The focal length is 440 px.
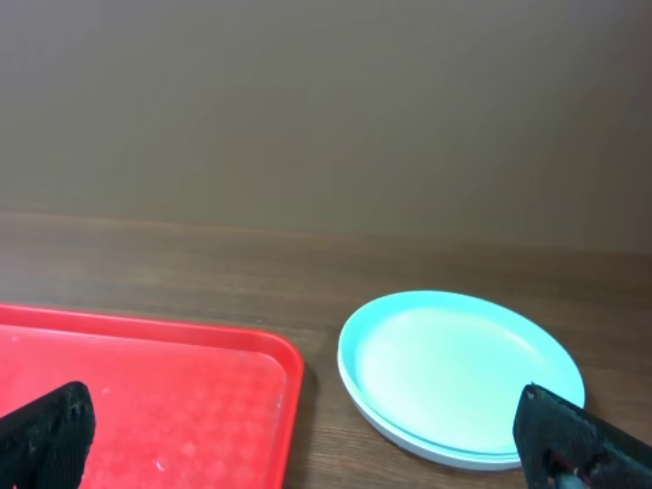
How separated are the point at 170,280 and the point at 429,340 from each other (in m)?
0.293

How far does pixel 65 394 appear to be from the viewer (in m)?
0.082

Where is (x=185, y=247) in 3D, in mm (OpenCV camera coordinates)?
(-186, 4, 574)

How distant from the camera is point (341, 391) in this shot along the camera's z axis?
354 millimetres

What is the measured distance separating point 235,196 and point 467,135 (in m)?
0.324

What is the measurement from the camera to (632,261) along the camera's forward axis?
0.596m

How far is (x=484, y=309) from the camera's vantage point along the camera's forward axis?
42.6cm

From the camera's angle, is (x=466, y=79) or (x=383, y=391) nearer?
(x=383, y=391)

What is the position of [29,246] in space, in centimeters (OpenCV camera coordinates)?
(-39.2, 0.3, 55.9)

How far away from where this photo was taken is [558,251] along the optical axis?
61.3 centimetres

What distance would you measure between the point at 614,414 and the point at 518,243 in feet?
1.009

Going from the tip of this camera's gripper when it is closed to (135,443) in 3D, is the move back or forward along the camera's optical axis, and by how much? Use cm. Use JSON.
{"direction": "forward", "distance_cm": 19.9}

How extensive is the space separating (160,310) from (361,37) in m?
0.389

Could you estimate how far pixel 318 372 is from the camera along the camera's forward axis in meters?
0.372

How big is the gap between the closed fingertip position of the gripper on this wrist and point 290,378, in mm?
274

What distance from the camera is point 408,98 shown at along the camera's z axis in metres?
0.553

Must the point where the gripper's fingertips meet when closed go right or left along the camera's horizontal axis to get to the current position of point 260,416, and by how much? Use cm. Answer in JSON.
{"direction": "left", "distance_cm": 4.4}

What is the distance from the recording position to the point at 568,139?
0.556 m

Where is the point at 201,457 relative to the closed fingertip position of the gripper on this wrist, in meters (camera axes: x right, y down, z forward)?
(-0.078, 0.107, 0.194)

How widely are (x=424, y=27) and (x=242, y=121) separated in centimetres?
25.2

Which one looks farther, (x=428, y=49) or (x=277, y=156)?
(x=277, y=156)

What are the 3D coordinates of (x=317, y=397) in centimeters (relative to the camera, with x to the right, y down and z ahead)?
(-0.7, 12.0, 34.6)

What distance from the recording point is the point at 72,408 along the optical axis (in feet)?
0.276

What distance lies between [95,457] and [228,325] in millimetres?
167

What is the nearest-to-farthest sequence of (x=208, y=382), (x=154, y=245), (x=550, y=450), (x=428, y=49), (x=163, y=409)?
(x=550, y=450), (x=163, y=409), (x=208, y=382), (x=428, y=49), (x=154, y=245)

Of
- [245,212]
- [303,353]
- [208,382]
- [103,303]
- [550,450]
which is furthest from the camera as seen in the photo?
[245,212]

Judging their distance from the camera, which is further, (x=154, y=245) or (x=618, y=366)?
(x=154, y=245)
